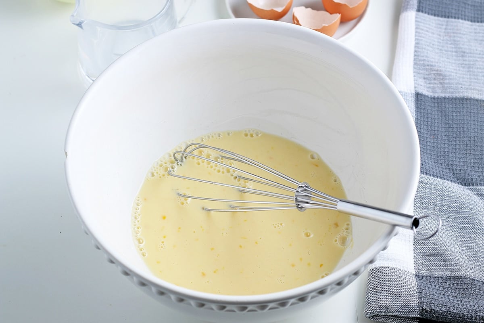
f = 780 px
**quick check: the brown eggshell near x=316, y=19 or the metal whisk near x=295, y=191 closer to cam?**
The metal whisk, I think.

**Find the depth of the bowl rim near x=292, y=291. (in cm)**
Maybe 49.1 cm.

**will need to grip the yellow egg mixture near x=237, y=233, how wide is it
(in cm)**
Around 17.3 cm, I'd say.

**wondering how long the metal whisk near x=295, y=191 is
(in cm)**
It measures roughly 20.2 cm.

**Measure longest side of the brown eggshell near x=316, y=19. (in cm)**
About 4.8 cm.

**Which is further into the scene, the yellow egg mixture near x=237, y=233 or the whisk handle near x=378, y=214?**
Looks like the yellow egg mixture.

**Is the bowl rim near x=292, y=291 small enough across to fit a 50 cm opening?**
Yep.

